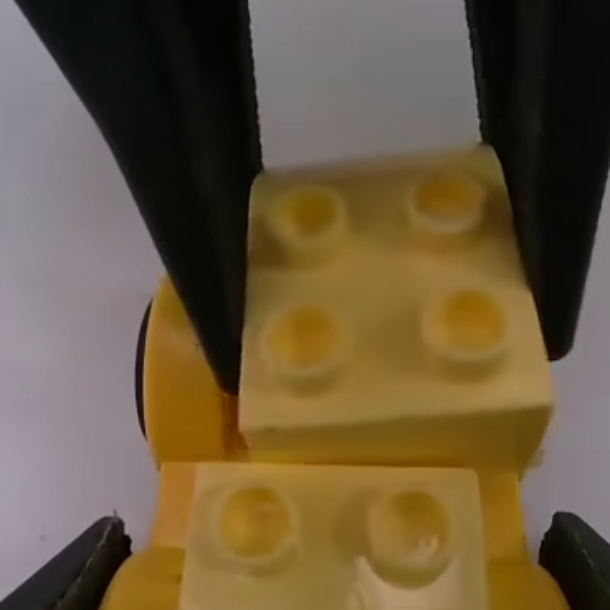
From the end effector fingertips to the yellow block located at (389,273) it is 46 mm.
